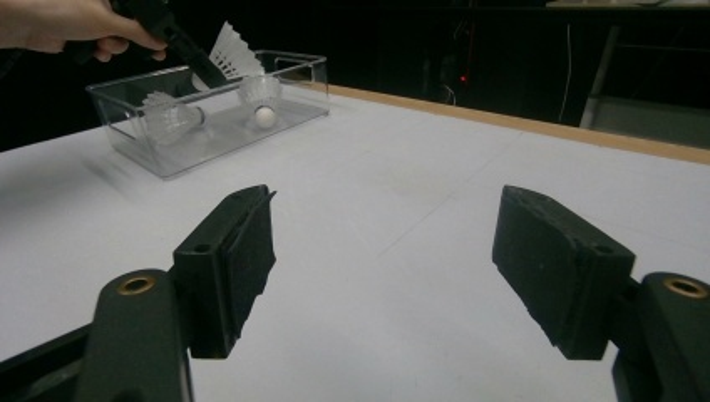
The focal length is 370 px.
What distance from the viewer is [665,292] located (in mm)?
61

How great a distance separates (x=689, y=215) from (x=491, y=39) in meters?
1.650

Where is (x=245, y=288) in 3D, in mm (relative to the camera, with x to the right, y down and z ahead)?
(-24, 20, 82)

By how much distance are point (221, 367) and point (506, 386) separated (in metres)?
0.142

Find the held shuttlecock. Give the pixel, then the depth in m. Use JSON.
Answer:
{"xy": [231, 49], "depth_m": 0.433}

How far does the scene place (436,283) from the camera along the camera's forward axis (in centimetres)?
22.9

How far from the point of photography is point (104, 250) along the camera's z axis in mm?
280

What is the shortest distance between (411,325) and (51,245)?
0.290 metres

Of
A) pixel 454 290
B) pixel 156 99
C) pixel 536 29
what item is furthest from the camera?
pixel 536 29

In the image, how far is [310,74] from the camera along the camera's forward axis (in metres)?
0.465

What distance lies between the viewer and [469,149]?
1.294 feet

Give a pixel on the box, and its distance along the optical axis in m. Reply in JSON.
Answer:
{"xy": [134, 146], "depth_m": 0.389}

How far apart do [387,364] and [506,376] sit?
0.188ft

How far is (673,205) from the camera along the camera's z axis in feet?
0.923

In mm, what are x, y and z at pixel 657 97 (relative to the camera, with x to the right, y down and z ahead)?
(1104, -375, 1316)

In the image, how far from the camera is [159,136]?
1.158 ft

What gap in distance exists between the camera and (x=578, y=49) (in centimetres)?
140.0

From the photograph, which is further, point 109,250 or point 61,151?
point 61,151

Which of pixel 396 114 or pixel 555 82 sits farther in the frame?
pixel 555 82
